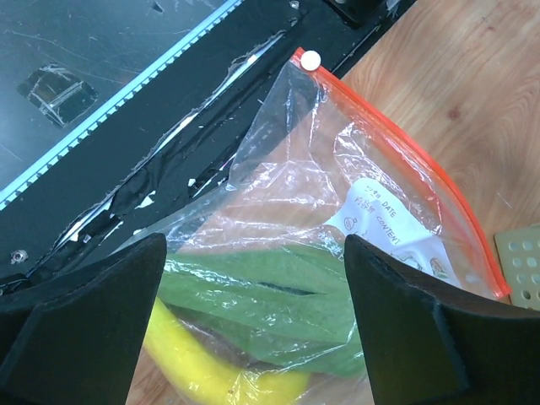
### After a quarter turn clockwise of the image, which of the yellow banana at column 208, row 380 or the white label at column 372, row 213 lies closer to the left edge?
the yellow banana

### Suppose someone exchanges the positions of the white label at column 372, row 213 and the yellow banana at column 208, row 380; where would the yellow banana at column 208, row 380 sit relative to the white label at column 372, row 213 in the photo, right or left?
right

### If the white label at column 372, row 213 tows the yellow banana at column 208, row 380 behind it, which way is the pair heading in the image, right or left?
right

